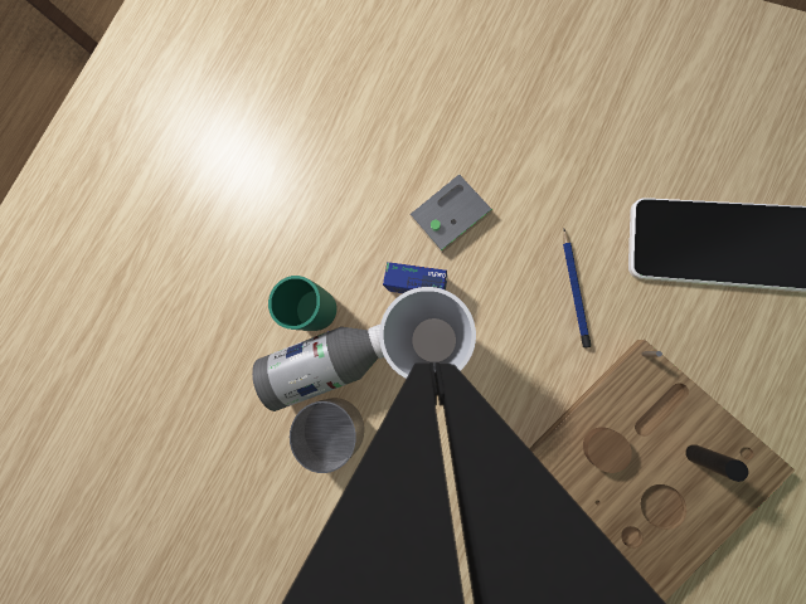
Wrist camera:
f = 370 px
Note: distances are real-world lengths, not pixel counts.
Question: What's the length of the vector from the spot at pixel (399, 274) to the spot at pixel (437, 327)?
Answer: 7 cm

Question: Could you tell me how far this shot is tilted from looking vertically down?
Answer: 11°

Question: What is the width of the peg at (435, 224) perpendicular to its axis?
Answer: 1 cm

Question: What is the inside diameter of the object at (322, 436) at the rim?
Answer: 6 cm

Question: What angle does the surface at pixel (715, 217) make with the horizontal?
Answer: 0°

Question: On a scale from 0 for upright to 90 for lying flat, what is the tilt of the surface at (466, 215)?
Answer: 90°

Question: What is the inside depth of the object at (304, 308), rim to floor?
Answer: 5 cm

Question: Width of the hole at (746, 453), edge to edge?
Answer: 1 cm

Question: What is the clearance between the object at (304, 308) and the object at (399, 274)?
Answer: 5 cm

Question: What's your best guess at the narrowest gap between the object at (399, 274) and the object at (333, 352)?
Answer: 3 cm

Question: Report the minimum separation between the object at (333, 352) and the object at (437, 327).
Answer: 1 cm

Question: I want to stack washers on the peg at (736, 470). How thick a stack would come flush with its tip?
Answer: 5 cm

